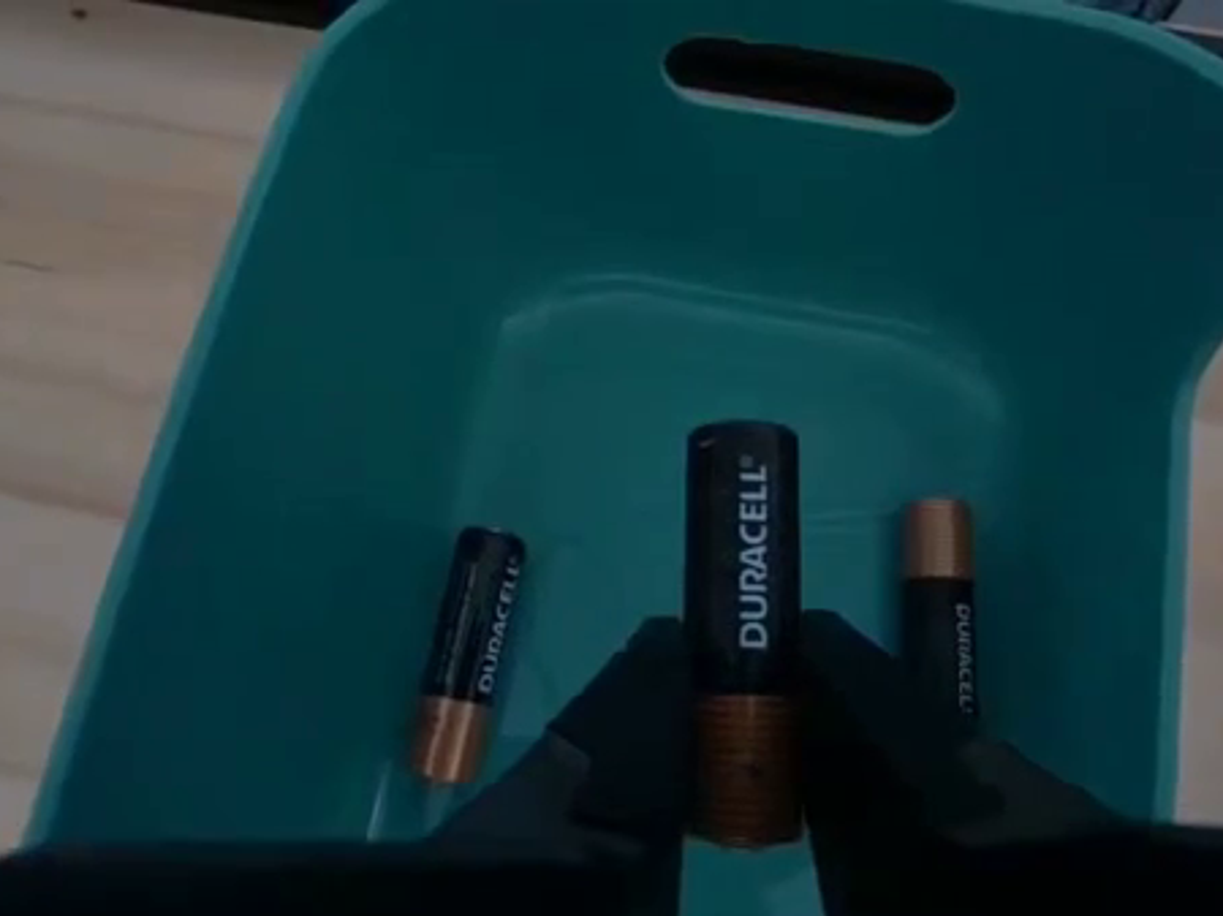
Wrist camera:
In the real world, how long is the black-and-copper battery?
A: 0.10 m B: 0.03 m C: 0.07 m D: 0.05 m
D
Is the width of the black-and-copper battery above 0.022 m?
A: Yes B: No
B
